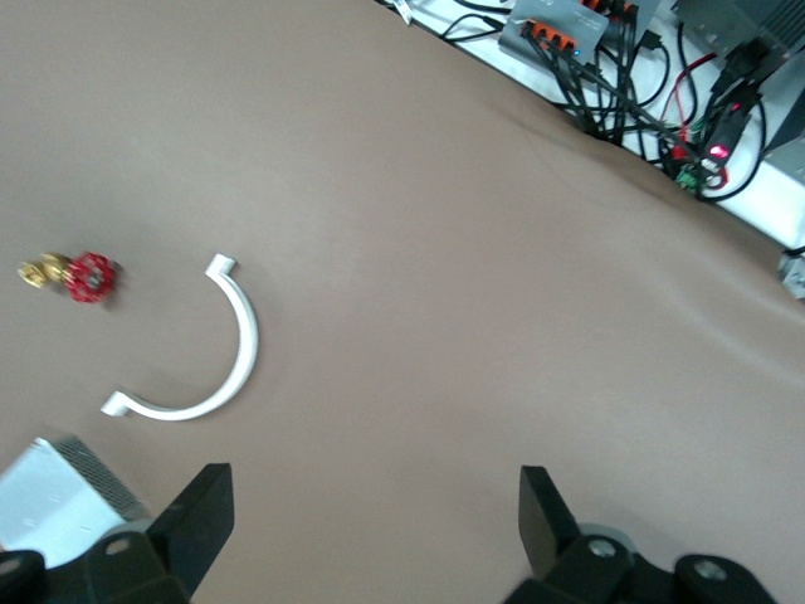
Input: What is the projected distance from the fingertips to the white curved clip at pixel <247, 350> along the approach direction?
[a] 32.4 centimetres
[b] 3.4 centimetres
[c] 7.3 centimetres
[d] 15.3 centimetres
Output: [a] 32.4 centimetres
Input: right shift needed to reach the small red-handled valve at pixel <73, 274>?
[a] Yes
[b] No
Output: [b] No
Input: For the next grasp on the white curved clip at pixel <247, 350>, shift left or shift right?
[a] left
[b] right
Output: [a] left
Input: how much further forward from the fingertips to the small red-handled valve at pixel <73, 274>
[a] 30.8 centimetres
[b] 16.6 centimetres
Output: [a] 30.8 centimetres
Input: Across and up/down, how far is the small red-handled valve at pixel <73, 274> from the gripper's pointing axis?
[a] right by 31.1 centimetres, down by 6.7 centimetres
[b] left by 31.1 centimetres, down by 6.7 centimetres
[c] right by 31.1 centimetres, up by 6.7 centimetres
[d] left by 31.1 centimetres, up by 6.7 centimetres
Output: [d] left by 31.1 centimetres, up by 6.7 centimetres
